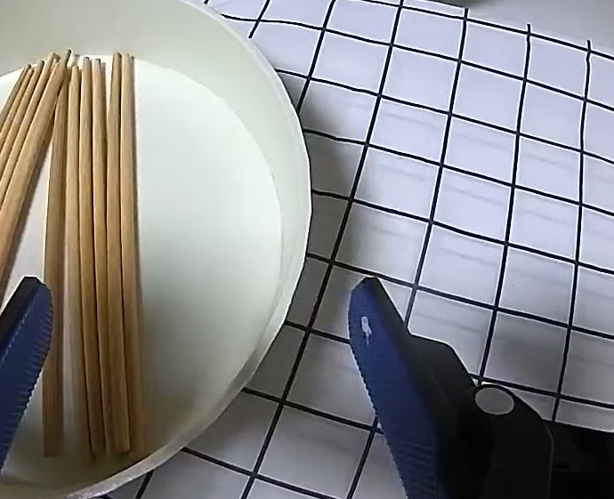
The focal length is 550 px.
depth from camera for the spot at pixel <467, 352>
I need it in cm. 27.8 cm
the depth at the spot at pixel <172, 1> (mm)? 269 mm
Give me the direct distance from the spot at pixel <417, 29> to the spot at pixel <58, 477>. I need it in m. 0.340 m
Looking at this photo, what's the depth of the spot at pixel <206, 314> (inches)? 10.2 in
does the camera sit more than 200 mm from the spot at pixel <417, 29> Yes
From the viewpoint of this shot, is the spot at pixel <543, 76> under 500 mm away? Yes
